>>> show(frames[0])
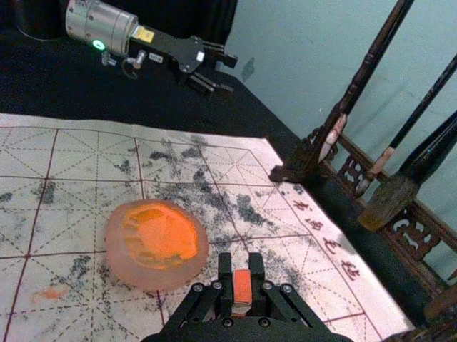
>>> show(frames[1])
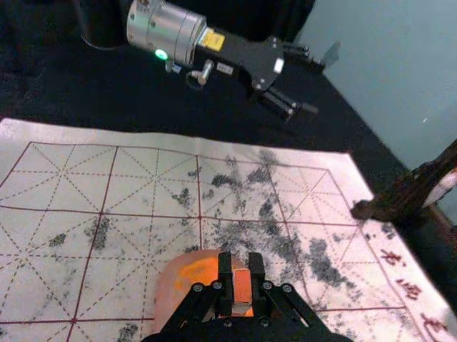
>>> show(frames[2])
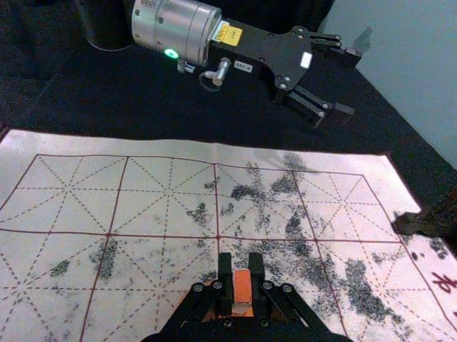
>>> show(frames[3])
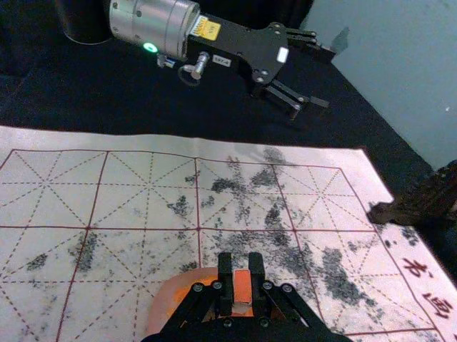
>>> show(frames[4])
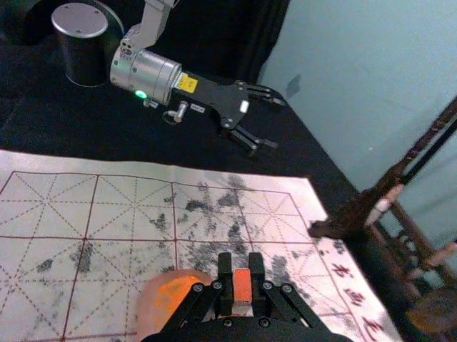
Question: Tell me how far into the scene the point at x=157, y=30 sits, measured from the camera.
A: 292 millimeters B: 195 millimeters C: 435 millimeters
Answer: A

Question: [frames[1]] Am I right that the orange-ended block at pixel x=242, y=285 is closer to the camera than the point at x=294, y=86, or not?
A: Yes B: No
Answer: A

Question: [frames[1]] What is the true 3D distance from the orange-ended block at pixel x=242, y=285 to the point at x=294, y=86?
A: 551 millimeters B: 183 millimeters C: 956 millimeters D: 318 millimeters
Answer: A

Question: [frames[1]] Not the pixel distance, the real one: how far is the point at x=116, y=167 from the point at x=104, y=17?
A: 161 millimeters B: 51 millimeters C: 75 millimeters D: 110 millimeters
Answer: A

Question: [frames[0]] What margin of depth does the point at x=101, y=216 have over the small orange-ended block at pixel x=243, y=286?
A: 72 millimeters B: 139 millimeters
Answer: B

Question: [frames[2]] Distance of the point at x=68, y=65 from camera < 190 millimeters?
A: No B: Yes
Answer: A

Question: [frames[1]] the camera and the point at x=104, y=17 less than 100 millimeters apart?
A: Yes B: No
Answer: B

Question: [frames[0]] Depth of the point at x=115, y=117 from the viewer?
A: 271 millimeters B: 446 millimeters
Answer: B

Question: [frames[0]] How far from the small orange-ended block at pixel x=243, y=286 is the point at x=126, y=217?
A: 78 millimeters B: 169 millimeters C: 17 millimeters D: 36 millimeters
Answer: B

